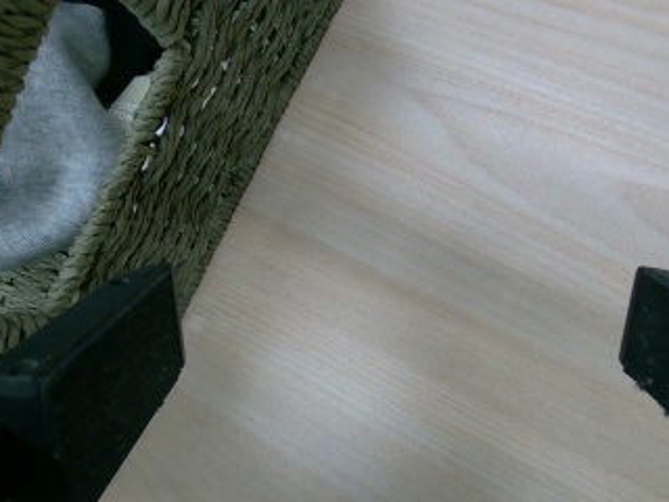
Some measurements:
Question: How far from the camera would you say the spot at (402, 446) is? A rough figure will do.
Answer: 0.17 m

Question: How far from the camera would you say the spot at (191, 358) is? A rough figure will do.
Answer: 0.19 m

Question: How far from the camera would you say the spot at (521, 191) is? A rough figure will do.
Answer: 0.16 m

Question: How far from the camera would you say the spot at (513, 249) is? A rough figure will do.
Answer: 0.16 m

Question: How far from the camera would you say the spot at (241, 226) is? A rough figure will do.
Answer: 0.19 m

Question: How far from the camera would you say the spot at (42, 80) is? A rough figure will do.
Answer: 0.16 m

